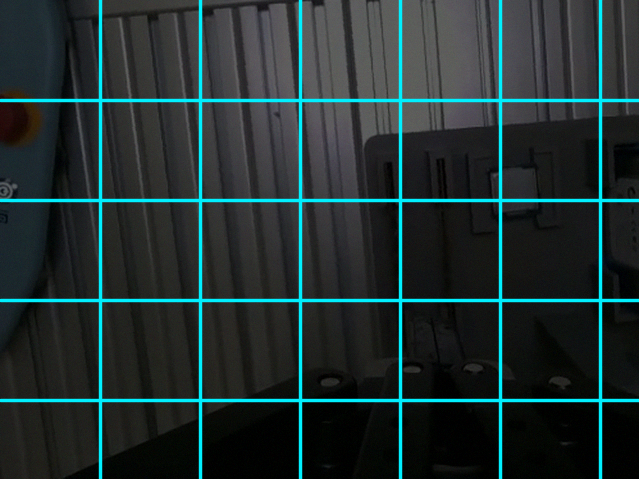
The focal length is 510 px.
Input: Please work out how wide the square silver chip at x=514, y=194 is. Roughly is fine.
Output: 3 cm
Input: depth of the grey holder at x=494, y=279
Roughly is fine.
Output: 37 cm
